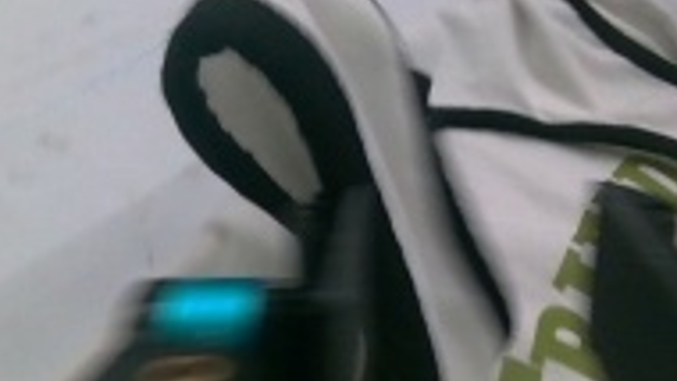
point (62,133) range from camera:
19 cm
closer: point (251,247) or point (603,325):
point (603,325)
point (8,293) distance to camera:
15 cm
